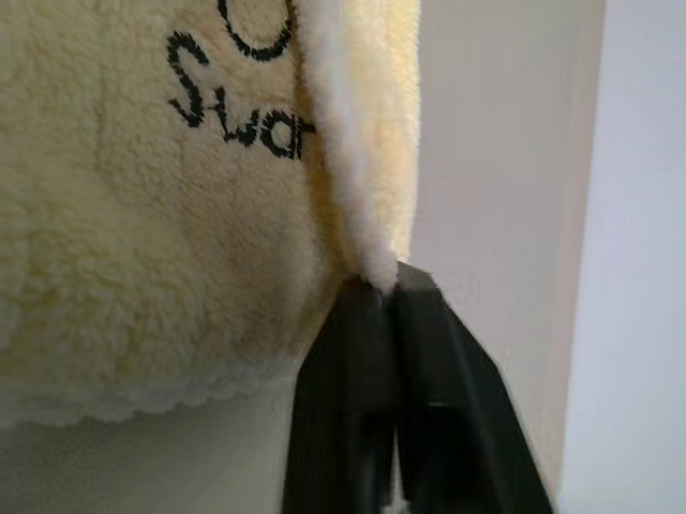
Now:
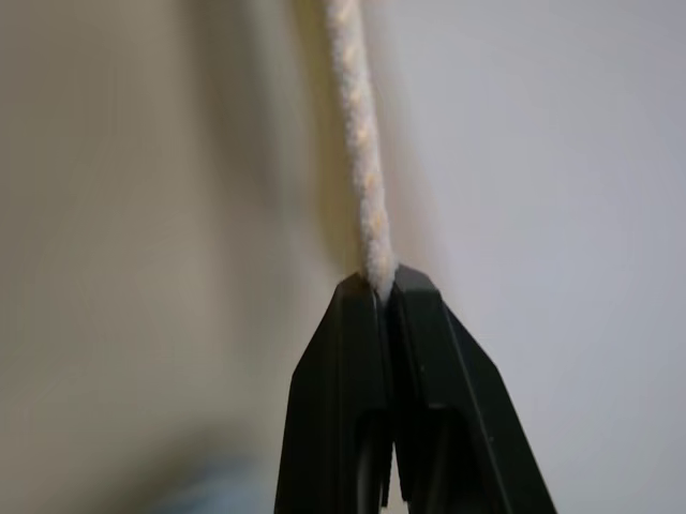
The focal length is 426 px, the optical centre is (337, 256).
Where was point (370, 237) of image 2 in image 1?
moved
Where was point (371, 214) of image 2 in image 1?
moved
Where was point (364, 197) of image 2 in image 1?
moved
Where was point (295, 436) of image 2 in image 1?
on the gripper
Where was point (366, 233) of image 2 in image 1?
moved
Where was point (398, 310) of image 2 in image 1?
on the gripper
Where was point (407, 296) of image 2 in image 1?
on the gripper
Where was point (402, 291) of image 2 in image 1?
on the gripper
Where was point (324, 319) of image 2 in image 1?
on the gripper
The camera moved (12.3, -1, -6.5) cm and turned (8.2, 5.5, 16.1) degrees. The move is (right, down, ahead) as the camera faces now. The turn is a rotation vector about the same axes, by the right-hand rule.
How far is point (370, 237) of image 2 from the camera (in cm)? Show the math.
Same point in image 1: it moved, so can't triangulate
Estimated depth ≈ 8.1 cm
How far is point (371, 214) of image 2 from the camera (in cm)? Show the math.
Same point in image 1: it moved, so can't triangulate
Estimated depth ≈ 8.1 cm
